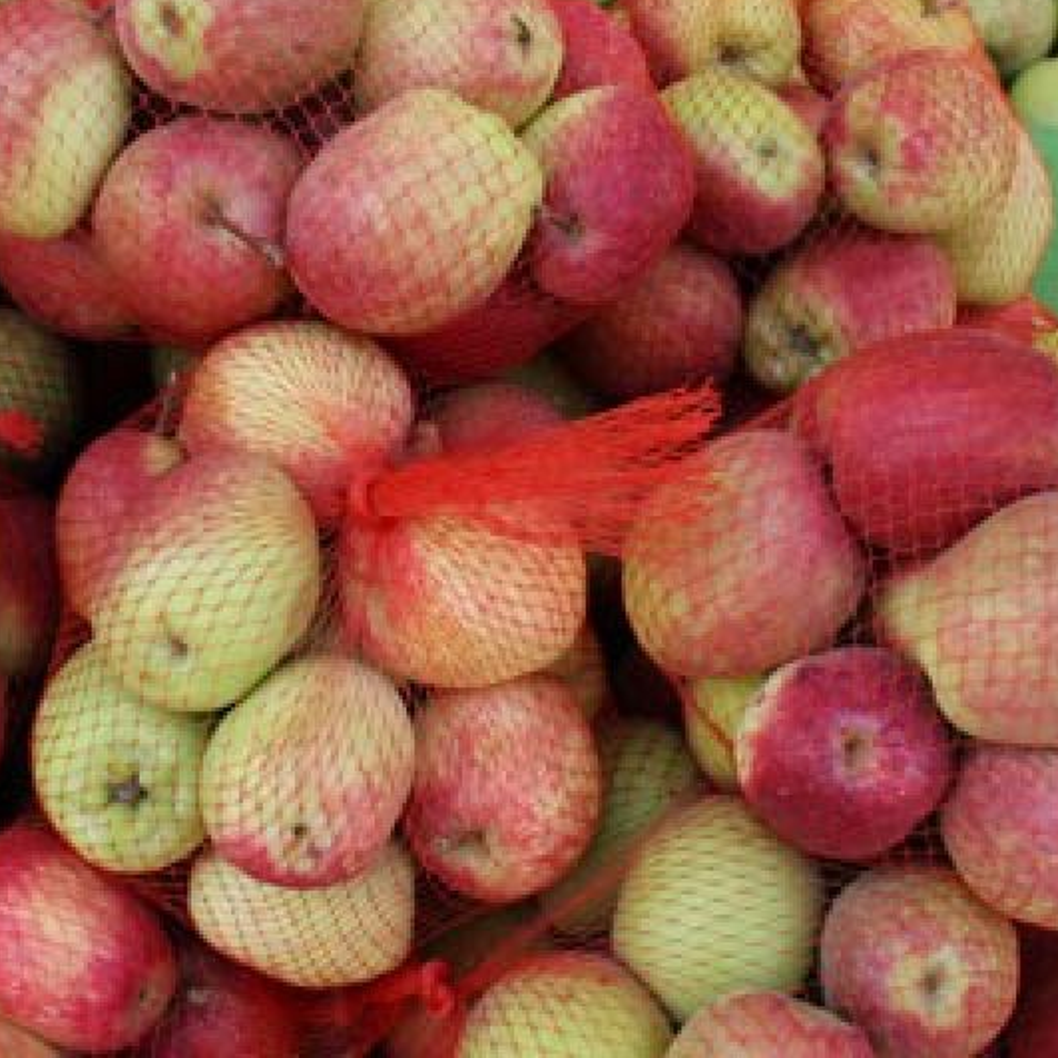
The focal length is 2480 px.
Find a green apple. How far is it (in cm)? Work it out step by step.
Pixel: (116, 770)
Edge pixels: (62, 664), (166, 865)
Apparent size = √((166 - 62)² + (865 - 664)²) = 226 px
Physical size ≈ 6.2 cm
Depth = focal length · physical size / apparent size = 2480 · 6.2 / 226 = 68.0 cm
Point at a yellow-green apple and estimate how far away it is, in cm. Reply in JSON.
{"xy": [1055, 614], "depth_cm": 61.7}
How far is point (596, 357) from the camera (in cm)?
78.7
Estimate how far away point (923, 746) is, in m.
0.633
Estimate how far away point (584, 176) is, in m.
0.709
